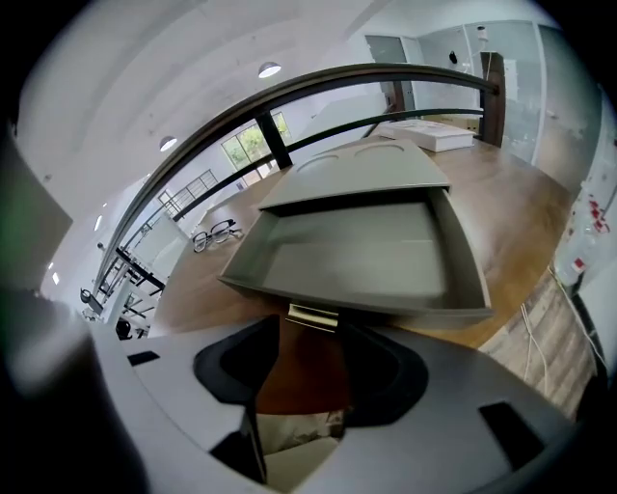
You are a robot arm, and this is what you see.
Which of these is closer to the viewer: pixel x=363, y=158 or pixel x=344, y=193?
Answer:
Pixel x=344, y=193.
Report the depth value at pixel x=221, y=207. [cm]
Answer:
Approx. 49.8 centimetres.
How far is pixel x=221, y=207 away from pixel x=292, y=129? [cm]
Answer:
Approx. 722.0 centimetres.
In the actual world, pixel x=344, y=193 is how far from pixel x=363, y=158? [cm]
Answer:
Approx. 9.9 centimetres.
